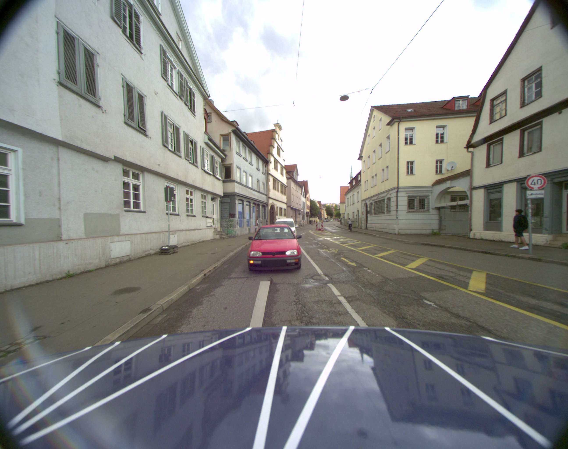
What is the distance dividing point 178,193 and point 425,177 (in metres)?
20.6

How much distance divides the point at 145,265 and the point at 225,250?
13.4 ft

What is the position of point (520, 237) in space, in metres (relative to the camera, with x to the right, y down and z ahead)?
(10.95, 0.52, 9.28)

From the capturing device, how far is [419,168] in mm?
18587

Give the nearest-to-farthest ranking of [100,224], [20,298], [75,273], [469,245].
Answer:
[20,298], [75,273], [100,224], [469,245]

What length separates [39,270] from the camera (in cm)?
459

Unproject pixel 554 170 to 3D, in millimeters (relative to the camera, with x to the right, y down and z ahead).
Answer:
(12834, -2655, 9515)

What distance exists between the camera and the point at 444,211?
18.5 m

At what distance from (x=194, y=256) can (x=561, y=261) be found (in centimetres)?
1399

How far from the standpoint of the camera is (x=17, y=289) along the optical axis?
4222mm

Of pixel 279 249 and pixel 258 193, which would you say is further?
pixel 258 193

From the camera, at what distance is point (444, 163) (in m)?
18.4

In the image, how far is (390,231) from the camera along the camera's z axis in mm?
20288

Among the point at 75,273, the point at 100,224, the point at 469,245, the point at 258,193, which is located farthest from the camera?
the point at 258,193

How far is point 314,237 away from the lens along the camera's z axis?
59.1ft

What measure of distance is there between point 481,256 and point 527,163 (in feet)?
22.1

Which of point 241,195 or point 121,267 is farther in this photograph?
point 241,195

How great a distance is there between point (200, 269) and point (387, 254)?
7.64 metres

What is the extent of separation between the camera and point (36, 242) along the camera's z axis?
15.4 feet

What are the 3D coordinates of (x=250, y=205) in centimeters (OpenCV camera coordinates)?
(-368, -233, 2139)

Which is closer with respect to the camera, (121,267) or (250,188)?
(121,267)

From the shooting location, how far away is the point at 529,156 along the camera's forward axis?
1054 cm

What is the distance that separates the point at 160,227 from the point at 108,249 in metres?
2.91
